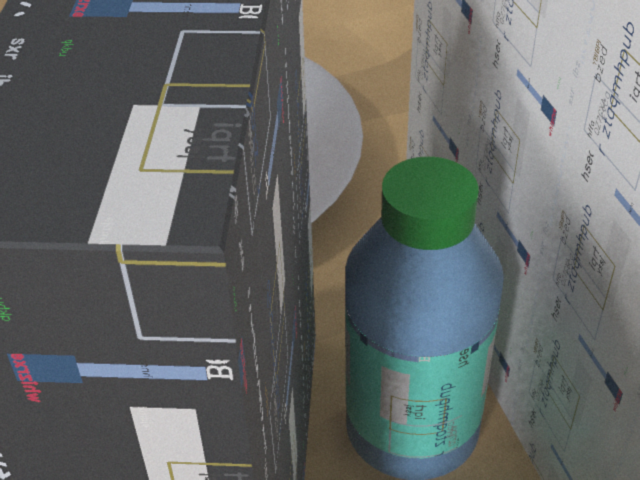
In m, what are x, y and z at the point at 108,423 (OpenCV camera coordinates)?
(-0.043, 0.037, 0.195)

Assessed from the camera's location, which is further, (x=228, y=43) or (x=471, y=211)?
(x=471, y=211)

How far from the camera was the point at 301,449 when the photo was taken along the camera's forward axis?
349 millimetres

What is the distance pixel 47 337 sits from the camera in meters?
0.18

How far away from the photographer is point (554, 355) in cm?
32.8

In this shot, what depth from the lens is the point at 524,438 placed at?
1.223 ft

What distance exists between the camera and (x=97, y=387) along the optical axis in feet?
0.61

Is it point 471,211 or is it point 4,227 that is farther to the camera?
point 471,211

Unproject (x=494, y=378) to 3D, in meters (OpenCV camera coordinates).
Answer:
(0.071, 0.056, 0.390)

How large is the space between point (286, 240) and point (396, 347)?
67 mm

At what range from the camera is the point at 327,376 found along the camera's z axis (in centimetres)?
40.4

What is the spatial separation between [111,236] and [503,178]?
20.1cm

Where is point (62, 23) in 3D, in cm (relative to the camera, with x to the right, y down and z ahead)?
(-5.6, -4.7, 21.1)

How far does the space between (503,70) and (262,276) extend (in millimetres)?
140

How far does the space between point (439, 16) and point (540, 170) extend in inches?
3.34

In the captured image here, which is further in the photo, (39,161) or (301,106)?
(301,106)

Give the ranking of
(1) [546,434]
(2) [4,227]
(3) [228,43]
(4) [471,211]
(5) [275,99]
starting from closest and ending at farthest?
(2) [4,227]
(3) [228,43]
(5) [275,99]
(4) [471,211]
(1) [546,434]

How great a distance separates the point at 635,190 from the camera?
25.4 centimetres

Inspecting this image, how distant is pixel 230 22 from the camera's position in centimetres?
20.9

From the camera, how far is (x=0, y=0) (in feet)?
2.08

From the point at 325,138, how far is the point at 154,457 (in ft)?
1.02

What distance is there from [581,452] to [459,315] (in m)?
0.07

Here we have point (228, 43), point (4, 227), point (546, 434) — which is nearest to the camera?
point (4, 227)
